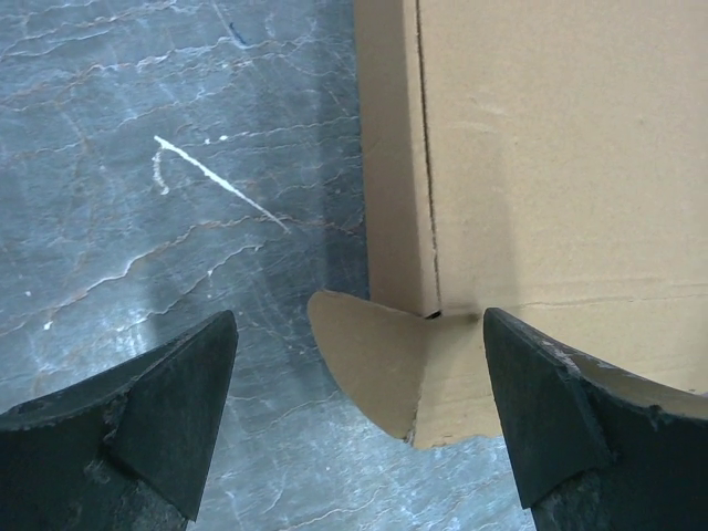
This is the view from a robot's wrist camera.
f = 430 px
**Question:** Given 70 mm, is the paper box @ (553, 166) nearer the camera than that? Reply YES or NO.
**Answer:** NO

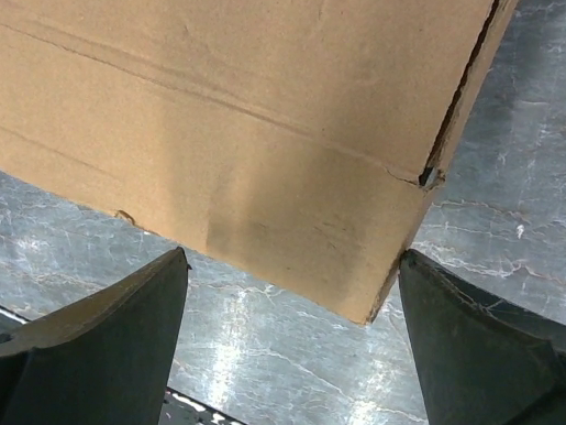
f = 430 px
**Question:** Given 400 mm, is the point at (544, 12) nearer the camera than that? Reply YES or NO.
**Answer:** YES

